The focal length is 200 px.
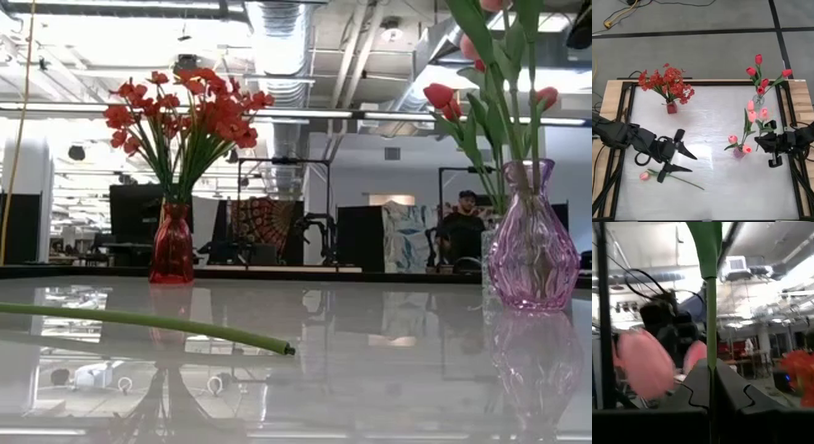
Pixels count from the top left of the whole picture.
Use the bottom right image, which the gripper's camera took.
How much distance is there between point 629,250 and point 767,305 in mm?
3492

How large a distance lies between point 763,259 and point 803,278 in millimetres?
1134

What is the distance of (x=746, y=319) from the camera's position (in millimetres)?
5277

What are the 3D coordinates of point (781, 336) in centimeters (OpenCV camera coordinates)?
(199.6, 8.9, 525.9)

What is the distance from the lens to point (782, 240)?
3.58 m

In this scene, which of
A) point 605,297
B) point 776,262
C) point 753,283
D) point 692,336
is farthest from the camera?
point 753,283

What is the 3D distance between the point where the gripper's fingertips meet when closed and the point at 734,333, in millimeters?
5286

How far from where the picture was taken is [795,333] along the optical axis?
17.098 ft

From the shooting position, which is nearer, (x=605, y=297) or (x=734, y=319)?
(x=605, y=297)

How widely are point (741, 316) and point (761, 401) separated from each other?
530.1 cm

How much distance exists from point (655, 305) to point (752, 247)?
3722 mm

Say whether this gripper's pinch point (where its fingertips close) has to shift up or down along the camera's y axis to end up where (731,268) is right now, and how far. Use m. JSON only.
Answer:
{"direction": "up", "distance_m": 1.186}

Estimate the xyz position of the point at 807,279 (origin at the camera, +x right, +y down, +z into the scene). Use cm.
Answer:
(229.7, -117.6, 453.5)

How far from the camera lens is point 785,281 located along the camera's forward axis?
464.9 centimetres

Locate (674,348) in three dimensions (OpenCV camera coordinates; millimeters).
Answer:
(-54, 28, 373)

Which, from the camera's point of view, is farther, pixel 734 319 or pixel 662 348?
pixel 734 319

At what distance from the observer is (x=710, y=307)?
10.0 centimetres

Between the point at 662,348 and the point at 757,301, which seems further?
the point at 757,301

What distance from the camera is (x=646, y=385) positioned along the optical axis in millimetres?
135

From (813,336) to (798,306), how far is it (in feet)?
3.22

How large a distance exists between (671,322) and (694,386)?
350mm

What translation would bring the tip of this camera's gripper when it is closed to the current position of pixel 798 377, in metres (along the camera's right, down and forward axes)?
(0.208, 0.080, 0.345)

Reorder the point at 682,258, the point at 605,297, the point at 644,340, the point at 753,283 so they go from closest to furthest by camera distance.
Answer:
the point at 644,340, the point at 605,297, the point at 682,258, the point at 753,283

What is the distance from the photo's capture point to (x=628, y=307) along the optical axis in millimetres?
4411

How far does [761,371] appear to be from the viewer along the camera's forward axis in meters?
5.32

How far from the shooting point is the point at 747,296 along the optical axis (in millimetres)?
4998

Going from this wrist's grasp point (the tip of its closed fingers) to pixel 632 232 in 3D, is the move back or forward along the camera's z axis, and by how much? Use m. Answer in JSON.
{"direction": "forward", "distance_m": 2.848}
